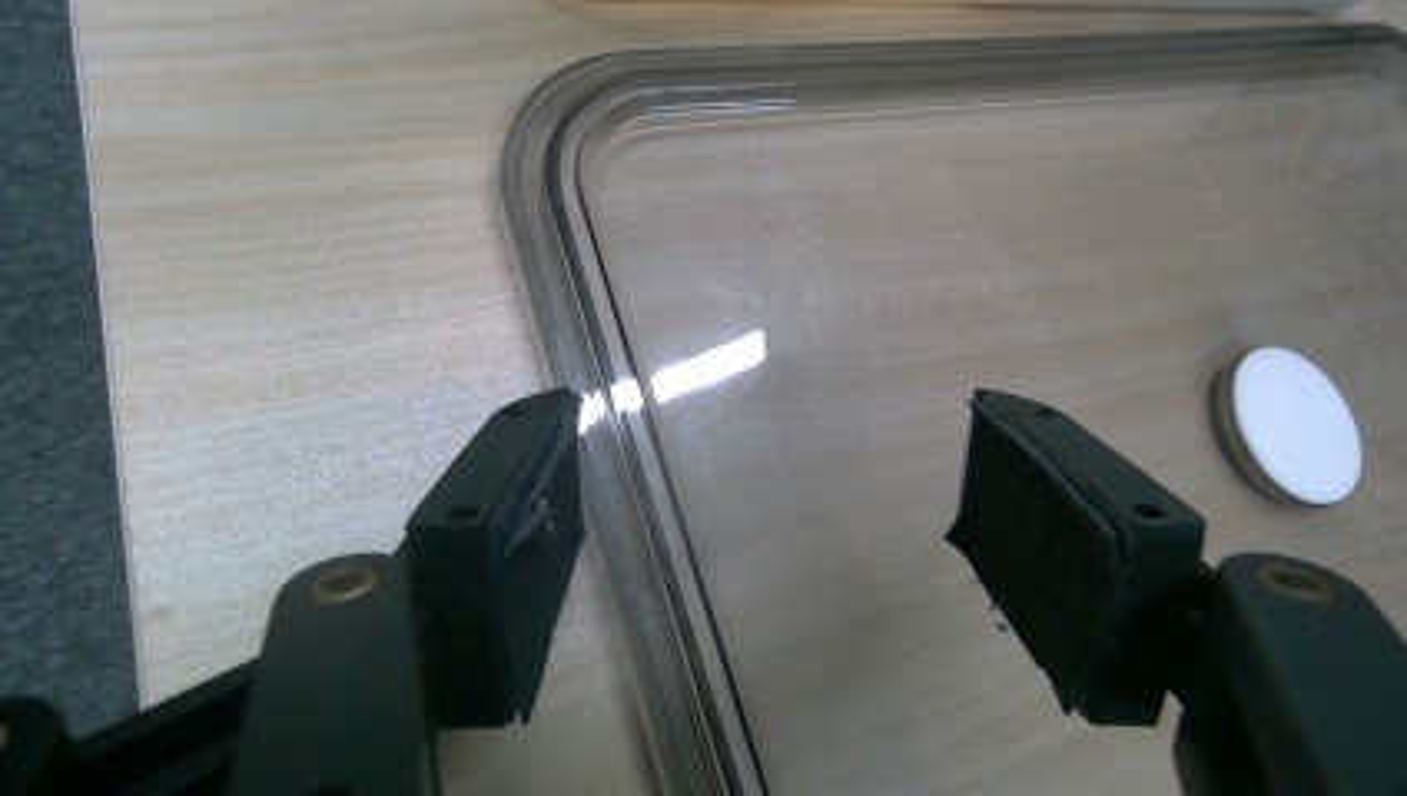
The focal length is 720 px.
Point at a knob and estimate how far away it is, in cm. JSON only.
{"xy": [1295, 426], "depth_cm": 15.5}
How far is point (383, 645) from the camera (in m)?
0.055
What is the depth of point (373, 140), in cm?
11.4
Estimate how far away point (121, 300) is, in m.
0.097
